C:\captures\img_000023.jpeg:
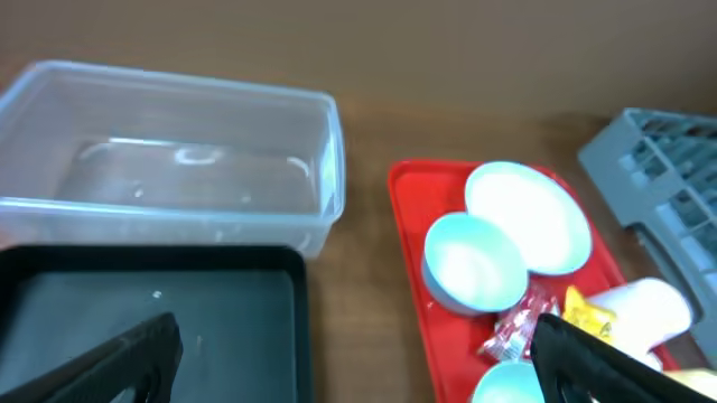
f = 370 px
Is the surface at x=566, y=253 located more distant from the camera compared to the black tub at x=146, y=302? Yes
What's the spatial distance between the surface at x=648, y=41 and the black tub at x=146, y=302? Roughly 76.9 centimeters
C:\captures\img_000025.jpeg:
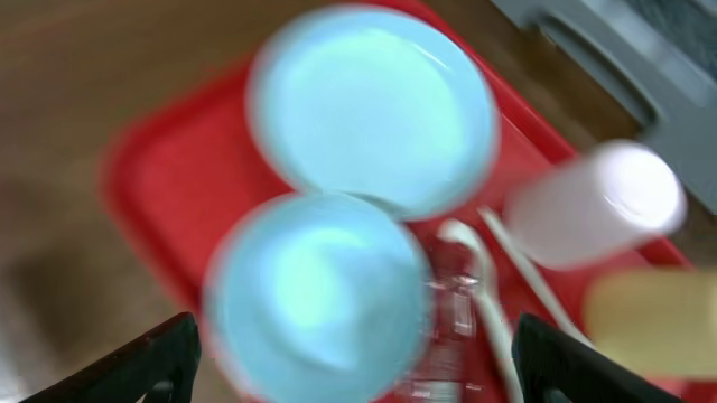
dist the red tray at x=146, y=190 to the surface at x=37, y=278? Roughly 8.2 centimeters
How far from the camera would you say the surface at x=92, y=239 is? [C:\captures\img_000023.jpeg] Roughly 31.9 centimeters
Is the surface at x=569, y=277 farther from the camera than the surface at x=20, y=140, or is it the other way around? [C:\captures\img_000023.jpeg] The surface at x=569, y=277
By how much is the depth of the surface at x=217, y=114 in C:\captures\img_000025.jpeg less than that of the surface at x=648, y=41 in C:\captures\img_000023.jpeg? 28.8 centimeters
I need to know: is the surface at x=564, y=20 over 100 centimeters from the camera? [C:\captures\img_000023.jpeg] No
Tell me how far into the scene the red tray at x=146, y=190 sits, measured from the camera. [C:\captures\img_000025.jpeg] Roughly 24.9 centimeters
